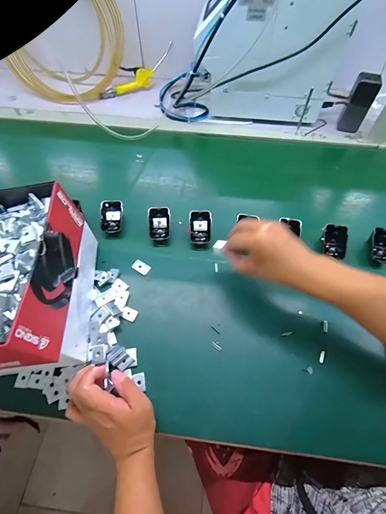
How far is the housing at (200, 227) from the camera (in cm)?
55.6
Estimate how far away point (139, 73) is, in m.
0.812
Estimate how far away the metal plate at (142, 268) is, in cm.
52.3
